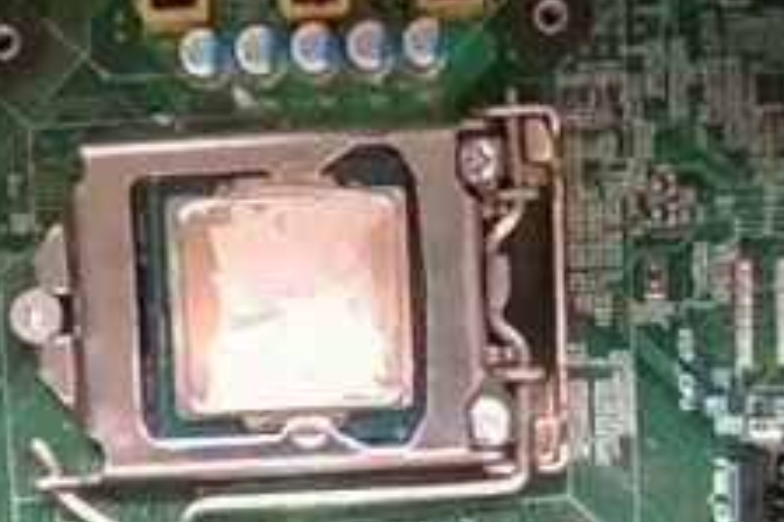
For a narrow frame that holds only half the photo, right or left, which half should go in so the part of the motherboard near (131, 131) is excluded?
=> right
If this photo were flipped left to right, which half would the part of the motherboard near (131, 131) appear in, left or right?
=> right
